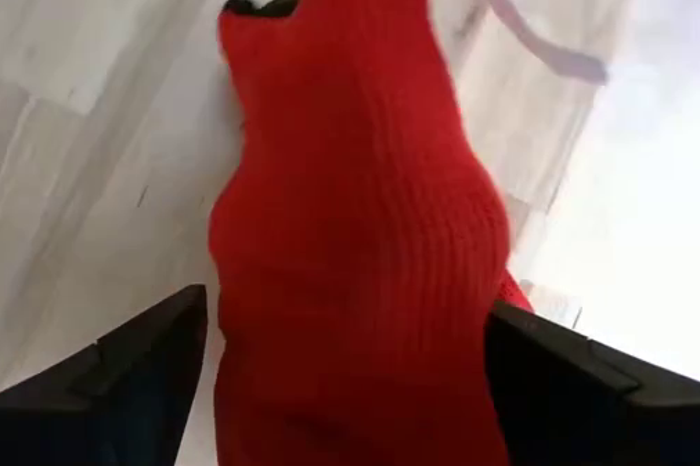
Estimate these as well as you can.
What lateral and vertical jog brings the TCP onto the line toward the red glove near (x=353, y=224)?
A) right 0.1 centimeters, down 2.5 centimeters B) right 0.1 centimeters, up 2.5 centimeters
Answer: B
